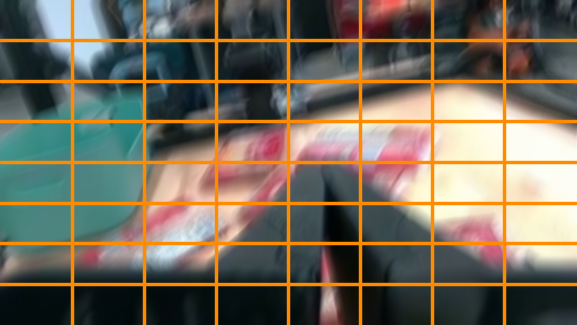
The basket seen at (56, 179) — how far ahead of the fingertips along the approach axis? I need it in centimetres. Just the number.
31.3
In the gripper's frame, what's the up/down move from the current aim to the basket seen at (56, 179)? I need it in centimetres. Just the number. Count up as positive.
-18.9
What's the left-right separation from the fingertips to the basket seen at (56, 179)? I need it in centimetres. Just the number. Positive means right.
-25.3
